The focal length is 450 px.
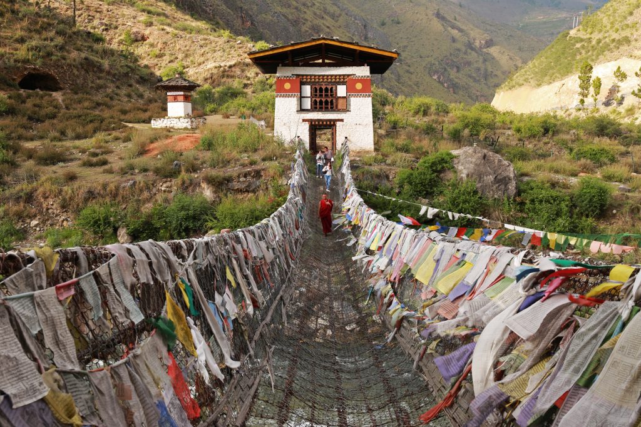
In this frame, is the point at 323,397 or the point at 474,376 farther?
the point at 323,397

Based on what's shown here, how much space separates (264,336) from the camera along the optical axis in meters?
6.18

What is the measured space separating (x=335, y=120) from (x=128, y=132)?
13.3m

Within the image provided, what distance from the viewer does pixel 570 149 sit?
2967 cm

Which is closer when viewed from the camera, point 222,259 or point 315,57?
point 222,259

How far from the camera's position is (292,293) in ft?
28.0

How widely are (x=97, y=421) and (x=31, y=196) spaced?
65.7ft

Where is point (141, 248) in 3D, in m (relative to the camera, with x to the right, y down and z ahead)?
(-1.53, 0.30, 3.86)

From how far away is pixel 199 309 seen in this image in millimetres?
4438

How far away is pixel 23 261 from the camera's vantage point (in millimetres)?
3393

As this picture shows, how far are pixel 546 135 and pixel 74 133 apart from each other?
32.2m

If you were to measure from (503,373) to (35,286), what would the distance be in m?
3.79

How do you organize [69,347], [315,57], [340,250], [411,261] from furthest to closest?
1. [315,57]
2. [340,250]
3. [411,261]
4. [69,347]

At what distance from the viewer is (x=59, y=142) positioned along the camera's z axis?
87.6ft

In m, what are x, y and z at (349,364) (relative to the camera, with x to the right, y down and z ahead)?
(0.43, 2.24, 6.71)

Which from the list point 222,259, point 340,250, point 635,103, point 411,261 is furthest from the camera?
point 635,103

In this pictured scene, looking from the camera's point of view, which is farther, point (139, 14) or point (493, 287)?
point (139, 14)

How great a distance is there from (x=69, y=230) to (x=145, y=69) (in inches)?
1226

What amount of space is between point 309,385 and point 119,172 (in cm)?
1926

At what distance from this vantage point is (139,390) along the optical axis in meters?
3.10

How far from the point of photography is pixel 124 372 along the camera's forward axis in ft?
9.96

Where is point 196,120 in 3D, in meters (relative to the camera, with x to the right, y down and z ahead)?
(-8.22, -6.20, 30.11)

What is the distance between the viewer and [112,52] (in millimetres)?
43219
